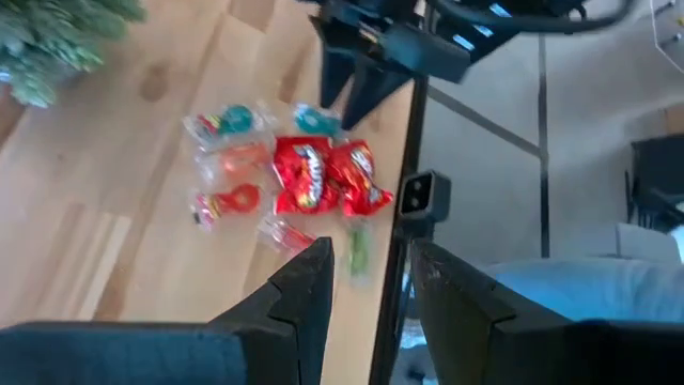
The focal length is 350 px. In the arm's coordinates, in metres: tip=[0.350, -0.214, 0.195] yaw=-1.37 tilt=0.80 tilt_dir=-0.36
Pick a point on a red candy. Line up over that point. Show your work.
Red candy: at (350, 158)
Where the gripper would land: (238, 284)
Offset right in the picture ≈ 0.091 m
Offset up in the picture ≈ 0.120 m
Picture right, in the arm's axes = (cos(yaw), sin(yaw)) = (cos(-1.37), sin(-1.37)) = (0.199, -0.980)
Picture up, in the arm's axes = (-sin(yaw), cos(yaw)) = (0.980, 0.199)
Move = offset right · picture right + offset up · picture up = 0.091 · (0.199, -0.980) + 0.120 · (0.980, 0.199) = (0.136, -0.065) m
New position = tip + move = (0.350, -0.214) + (0.136, -0.065) = (0.486, -0.279) m
Distance to move = √(0.136² + (-0.065)²) = 0.151 m
Lined up before the move (within 0.02 m)? 0.151 ≥ 0.02, so no
